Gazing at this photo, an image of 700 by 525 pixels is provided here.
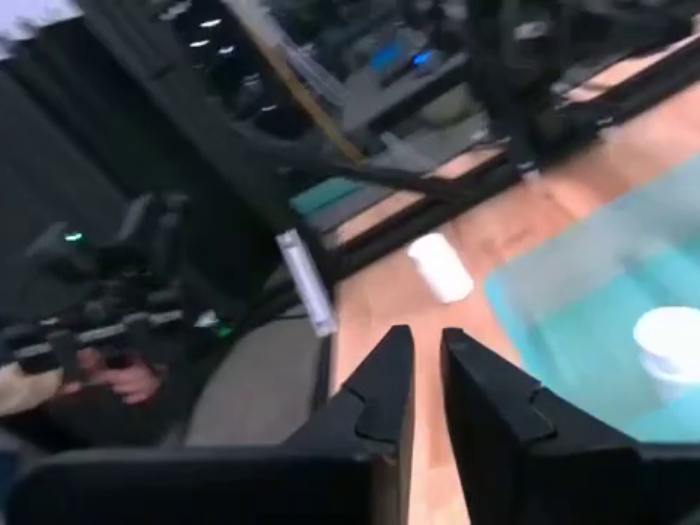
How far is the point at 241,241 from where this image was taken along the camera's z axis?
2.441ft

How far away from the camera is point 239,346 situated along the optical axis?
74.8cm

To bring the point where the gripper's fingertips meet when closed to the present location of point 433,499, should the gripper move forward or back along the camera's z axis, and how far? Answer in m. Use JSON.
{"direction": "forward", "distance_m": 0.238}

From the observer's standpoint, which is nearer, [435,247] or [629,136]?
[435,247]

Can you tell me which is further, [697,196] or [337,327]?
[337,327]

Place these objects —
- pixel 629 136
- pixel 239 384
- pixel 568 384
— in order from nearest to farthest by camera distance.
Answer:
pixel 568 384, pixel 629 136, pixel 239 384

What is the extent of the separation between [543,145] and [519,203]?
0.291 ft

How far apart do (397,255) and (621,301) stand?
32.7 centimetres

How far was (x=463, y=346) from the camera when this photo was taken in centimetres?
9.1

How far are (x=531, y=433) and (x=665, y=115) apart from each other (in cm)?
61.7

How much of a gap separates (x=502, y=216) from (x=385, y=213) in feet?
0.730

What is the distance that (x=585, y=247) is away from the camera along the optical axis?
38.5cm

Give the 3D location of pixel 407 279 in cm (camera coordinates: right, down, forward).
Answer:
(7.4, 2.1, 59.7)

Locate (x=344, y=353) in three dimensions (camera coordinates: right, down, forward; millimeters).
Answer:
(-4, 107, 559)

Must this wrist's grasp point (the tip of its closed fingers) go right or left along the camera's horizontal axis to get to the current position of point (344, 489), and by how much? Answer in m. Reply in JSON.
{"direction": "left", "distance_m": 0.020}

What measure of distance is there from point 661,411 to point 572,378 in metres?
0.107

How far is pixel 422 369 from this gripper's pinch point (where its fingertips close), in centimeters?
36.4

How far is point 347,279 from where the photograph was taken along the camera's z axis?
69.3cm

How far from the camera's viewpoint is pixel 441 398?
416 mm

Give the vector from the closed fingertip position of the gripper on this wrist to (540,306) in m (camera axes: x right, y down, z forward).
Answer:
(0.153, 0.022, 0.306)

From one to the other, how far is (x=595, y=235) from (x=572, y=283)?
0.048 m

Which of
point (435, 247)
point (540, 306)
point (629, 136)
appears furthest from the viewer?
point (629, 136)

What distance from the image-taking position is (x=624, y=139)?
1.773ft

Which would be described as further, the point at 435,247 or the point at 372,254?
the point at 372,254

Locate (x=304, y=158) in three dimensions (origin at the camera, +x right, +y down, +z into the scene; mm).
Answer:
(-56, -132, 605)

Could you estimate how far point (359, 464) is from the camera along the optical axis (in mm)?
35

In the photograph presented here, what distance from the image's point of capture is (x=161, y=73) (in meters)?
0.554
